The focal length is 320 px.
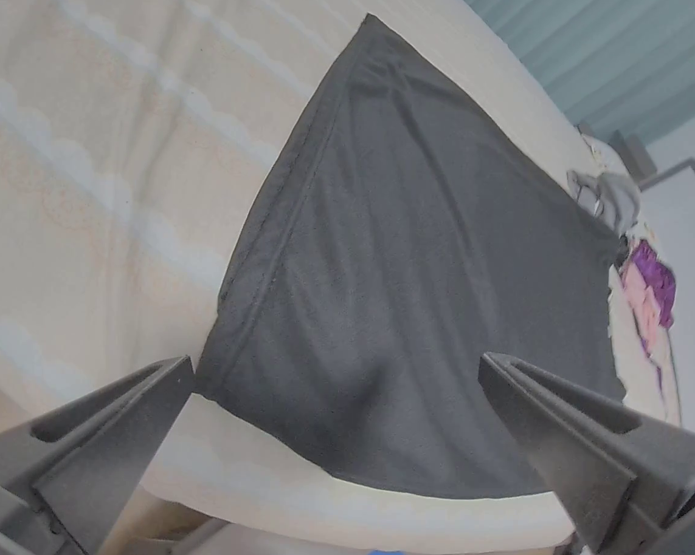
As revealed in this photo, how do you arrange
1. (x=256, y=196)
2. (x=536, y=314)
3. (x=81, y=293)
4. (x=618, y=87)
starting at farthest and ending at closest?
1. (x=618, y=87)
2. (x=536, y=314)
3. (x=256, y=196)
4. (x=81, y=293)

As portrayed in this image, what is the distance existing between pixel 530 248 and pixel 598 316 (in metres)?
0.22

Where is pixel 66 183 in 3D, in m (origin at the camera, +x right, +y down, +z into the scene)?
(-0.124, -0.035, 0.105)

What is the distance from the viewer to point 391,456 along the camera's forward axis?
6.36 inches

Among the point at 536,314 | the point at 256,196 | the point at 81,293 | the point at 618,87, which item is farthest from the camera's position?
the point at 618,87

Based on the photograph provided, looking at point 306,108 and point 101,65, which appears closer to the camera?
point 101,65

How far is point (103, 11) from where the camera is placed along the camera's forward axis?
0.12 metres

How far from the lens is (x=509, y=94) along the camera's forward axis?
573 millimetres

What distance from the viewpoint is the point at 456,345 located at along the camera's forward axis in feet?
0.71

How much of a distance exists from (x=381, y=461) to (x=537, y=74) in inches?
72.22

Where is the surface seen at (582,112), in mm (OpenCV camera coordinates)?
(1339, -848, 1355)

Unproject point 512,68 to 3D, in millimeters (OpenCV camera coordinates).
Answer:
(522, -617, 765)

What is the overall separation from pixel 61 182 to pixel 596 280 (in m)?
0.66

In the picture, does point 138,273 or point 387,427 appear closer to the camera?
point 138,273

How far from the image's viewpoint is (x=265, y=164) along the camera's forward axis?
171 mm

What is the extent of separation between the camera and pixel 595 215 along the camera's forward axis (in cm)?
54.3

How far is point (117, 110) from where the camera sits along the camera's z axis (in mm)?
123

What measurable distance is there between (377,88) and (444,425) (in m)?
0.27

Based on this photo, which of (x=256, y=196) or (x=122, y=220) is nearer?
(x=122, y=220)

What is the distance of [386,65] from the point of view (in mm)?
271

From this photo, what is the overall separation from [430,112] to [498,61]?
2.113 ft

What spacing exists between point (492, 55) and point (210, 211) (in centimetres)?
87.9

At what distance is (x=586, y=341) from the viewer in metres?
0.37
